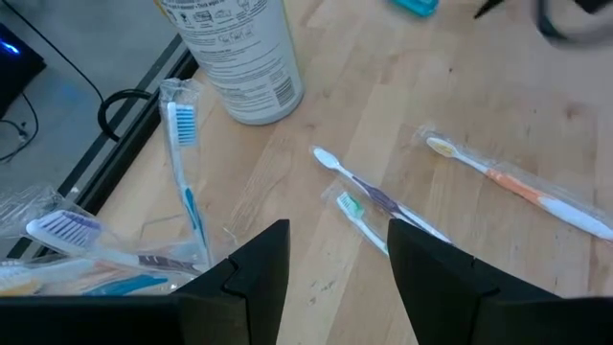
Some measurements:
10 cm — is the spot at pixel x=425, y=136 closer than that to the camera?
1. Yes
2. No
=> 2
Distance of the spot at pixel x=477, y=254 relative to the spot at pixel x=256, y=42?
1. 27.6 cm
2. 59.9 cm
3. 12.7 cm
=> 1
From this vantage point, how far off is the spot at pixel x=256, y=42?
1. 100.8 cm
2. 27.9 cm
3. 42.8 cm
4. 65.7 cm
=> 2
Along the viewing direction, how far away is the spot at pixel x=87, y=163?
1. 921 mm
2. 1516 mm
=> 2
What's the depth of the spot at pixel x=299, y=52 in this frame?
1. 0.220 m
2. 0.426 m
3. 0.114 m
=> 2
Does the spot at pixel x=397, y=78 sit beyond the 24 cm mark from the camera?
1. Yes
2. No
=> 1
